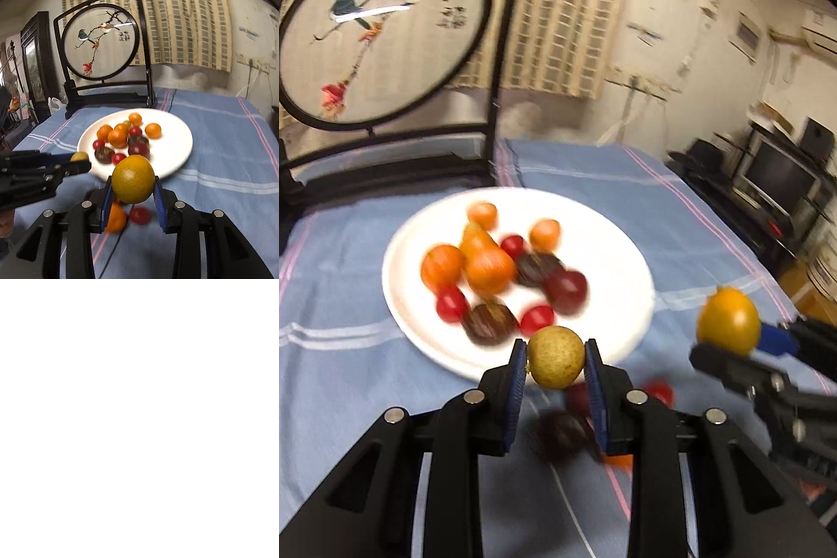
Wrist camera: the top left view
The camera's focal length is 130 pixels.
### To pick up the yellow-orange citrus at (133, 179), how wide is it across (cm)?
3.6 cm

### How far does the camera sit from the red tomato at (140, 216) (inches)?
6.3 in

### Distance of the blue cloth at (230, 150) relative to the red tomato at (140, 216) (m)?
0.253 m

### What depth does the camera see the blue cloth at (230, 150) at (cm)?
25.4 cm

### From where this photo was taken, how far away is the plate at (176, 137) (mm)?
296 mm

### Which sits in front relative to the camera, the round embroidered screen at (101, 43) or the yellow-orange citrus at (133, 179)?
the yellow-orange citrus

